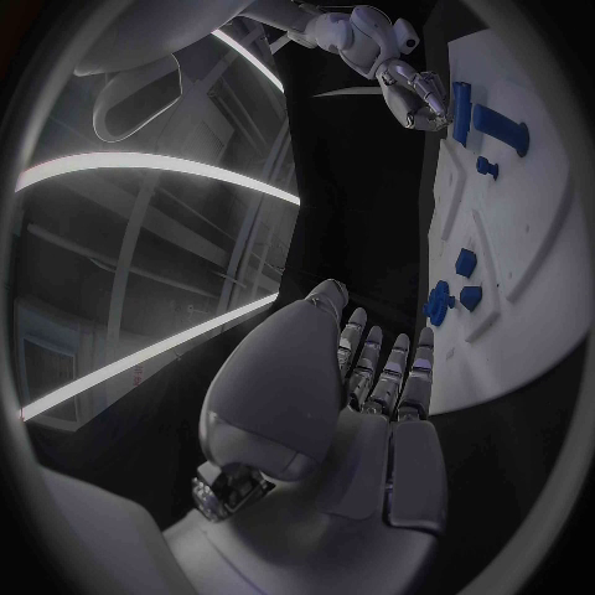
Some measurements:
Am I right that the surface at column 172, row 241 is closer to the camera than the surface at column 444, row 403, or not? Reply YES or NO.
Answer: NO
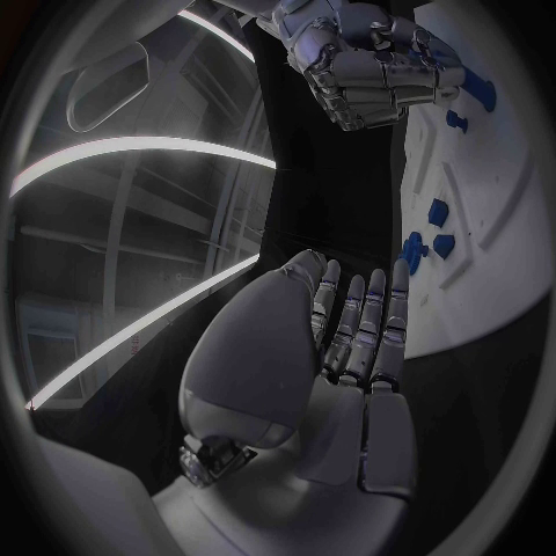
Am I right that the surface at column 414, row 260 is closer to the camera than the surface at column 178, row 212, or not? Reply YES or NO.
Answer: YES
